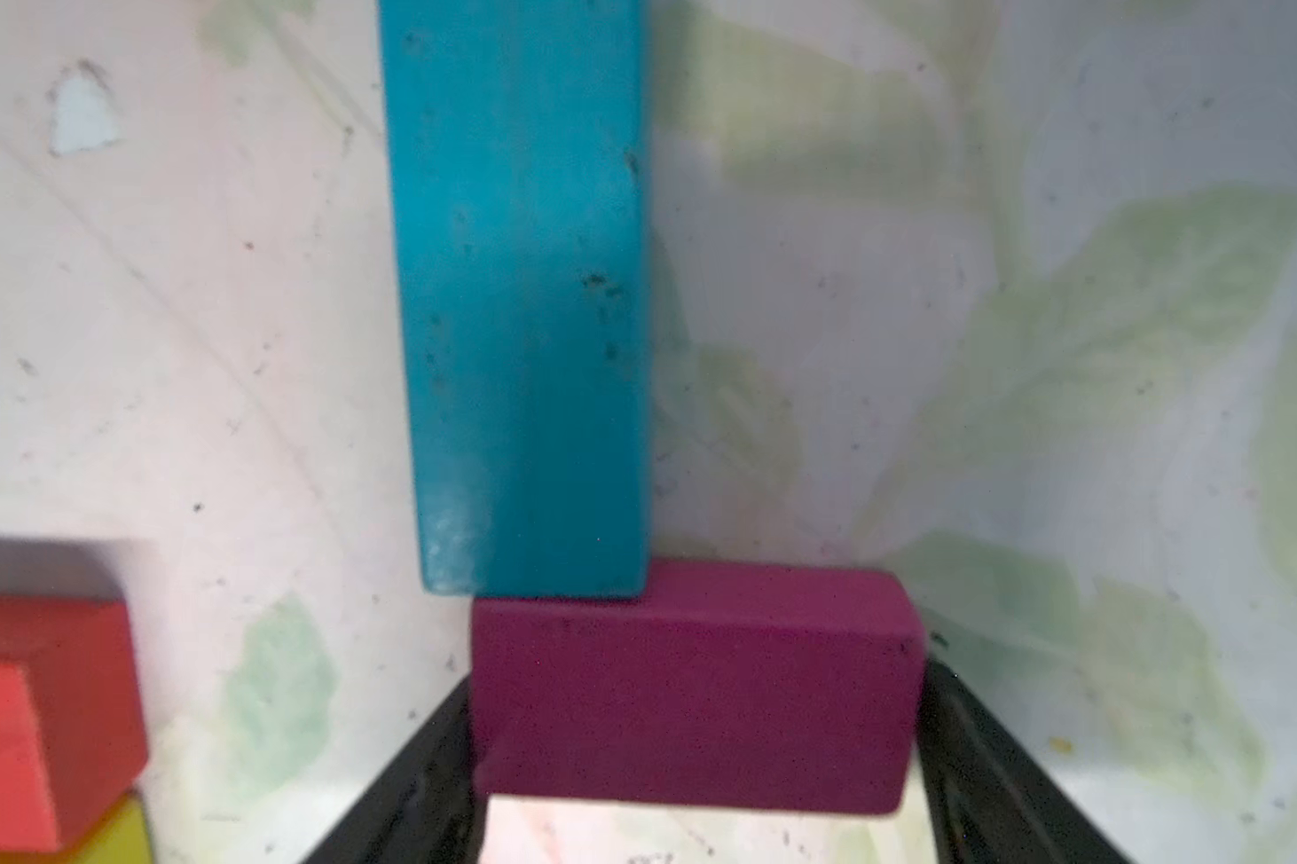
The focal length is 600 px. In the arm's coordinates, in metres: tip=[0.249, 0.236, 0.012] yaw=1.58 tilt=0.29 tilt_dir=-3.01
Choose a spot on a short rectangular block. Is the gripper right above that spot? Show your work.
Short rectangular block: pixel (689, 699)
Going straight down, the gripper lands at: (688, 687)
Error right in the image ≈ 0.001 m
Error up in the image ≈ 0.010 m, after correcting for the viewing angle (in raw pixels, the point is below the landing spot)
Image right, in the arm's axes = (cos(yaw), sin(yaw)) = (cos(1.58), sin(1.58)) = (-0.009, 1.000)
Image up, in the arm's axes = (-sin(yaw), cos(yaw)) = (-1.000, -0.009)
Move = error right * image right + error up * image up = 0.001 * (-0.009, 1.000) + 0.010 * (-1.000, -0.009) = (-0.010, 0.001) m
Target = tip + move = (0.249, 0.236) + (-0.010, 0.001) = (0.239, 0.237) m
Length of the move = sqrt((-0.010)^2 + 0.001^2) = 0.010 m
Lined up (within 0.02 m)? 0.010 < 0.02, so yes
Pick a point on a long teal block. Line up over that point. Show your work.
Long teal block: pixel (518, 193)
Going straight down, the gripper lands at: (688, 687)
Error right in the image ≈ -0.019 m
Error up in the image ≈ 0.070 m
Image right, in the arm's axes = (cos(yaw), sin(yaw)) = (cos(1.58), sin(1.58)) = (-0.009, 1.000)
Image up, in the arm's axes = (-sin(yaw), cos(yaw)) = (-1.000, -0.009)
Move = error right * image right + error up * image up = -0.019 * (-0.009, 1.000) + 0.070 * (-1.000, -0.009) = (-0.070, -0.020) m
Target = tip + move = (0.249, 0.236) + (-0.070, -0.020) = (0.179, 0.216) m
Length of the move = sqrt((-0.070)^2 + (-0.020)^2) = 0.073 m
Lined up to begin with (within 0.02 m)? 0.073 >= 0.02, so no
